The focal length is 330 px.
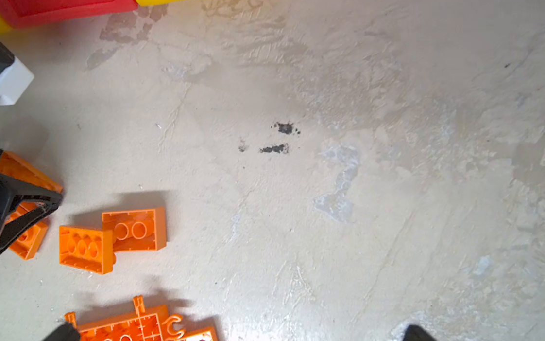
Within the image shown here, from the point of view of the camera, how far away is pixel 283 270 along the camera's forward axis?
10.72 inches

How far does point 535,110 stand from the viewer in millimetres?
263

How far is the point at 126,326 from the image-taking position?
268 mm

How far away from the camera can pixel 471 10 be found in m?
0.268

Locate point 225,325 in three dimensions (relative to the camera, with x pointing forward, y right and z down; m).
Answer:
(0.274, -0.041, 0.121)

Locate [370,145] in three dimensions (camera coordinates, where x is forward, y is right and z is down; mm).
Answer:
(270, 76, -19)

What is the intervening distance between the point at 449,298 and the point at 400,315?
0.038 metres

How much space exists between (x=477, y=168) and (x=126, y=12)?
318 millimetres

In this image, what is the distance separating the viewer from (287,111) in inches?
10.85

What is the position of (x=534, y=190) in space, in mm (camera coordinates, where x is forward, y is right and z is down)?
(262, 190, 14)

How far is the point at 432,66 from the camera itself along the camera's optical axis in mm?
269

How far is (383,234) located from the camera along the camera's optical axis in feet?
0.879

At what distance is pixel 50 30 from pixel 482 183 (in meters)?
0.394

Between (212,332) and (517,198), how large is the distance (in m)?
0.250

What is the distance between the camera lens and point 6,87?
0.199 metres

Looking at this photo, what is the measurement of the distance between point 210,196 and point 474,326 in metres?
0.221

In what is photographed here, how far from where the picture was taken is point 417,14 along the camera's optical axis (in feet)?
0.887

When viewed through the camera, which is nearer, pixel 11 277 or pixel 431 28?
pixel 431 28

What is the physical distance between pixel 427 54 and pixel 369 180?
102 mm

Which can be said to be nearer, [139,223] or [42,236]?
[139,223]
